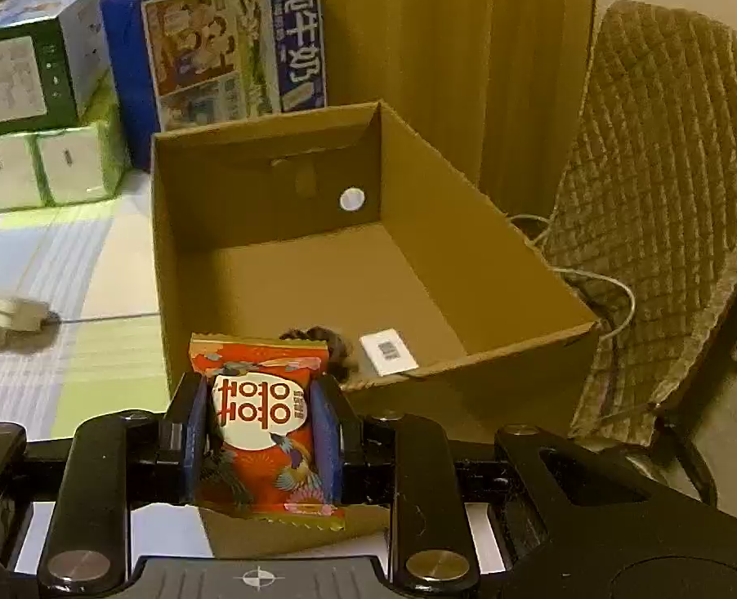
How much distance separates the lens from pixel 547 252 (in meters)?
1.043

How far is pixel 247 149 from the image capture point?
0.525 meters

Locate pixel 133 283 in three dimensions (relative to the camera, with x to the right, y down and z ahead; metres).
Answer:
(-0.216, -0.013, 0.540)

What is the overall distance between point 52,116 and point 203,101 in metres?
0.179

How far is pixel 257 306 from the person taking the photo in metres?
0.518

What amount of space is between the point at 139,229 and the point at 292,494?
1.799ft

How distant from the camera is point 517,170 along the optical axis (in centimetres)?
106.7

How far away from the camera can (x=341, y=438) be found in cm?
10.6

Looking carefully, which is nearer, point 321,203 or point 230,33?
point 321,203

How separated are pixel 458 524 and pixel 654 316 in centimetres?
81.2

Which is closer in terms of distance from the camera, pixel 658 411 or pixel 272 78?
pixel 658 411

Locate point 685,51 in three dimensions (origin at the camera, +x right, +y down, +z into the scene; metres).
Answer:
(0.428, -0.303, 0.677)

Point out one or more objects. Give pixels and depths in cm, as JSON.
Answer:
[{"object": "red snack packet", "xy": [262, 413], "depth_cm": 13.5}, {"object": "box", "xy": [521, 355], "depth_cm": 28.9}, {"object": "small white carton", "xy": [386, 350], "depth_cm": 42.1}]

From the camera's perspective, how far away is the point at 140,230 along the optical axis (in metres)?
0.612

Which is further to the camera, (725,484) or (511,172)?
(511,172)

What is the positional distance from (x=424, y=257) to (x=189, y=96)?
0.346 metres

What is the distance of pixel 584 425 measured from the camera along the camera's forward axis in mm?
862

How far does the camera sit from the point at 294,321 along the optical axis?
505 millimetres
